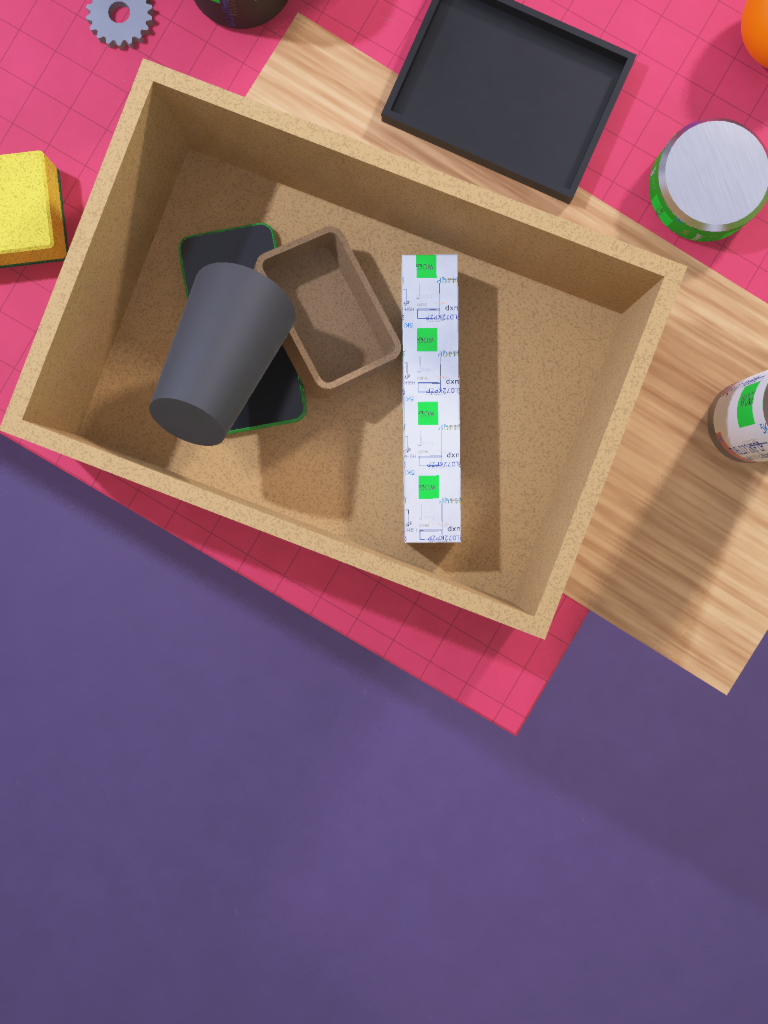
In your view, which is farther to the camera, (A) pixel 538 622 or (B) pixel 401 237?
(B) pixel 401 237

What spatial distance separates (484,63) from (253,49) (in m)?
0.18

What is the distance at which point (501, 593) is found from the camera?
760 mm

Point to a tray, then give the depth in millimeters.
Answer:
[330,313], 751 millimeters

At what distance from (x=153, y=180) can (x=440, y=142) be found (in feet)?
0.71

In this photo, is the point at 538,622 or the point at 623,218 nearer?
the point at 538,622

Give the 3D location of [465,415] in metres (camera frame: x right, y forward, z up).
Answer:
(0.063, 0.762, 0.074)

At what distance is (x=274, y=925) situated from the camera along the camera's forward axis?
4.941 ft

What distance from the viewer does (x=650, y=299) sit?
66.4 centimetres

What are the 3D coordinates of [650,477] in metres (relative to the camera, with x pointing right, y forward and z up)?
(0.205, 0.764, 0.027)

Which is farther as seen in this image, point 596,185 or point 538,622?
point 596,185

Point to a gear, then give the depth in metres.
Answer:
[124, 29], 0.761 metres

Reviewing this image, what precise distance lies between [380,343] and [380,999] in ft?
3.76

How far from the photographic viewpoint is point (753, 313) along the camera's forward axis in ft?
2.51

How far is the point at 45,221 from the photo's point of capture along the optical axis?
72.9cm

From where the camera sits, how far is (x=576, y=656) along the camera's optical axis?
150.9cm

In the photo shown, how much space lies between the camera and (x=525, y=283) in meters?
0.76

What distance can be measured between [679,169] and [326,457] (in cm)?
33.8

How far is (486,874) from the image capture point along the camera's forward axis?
4.942ft
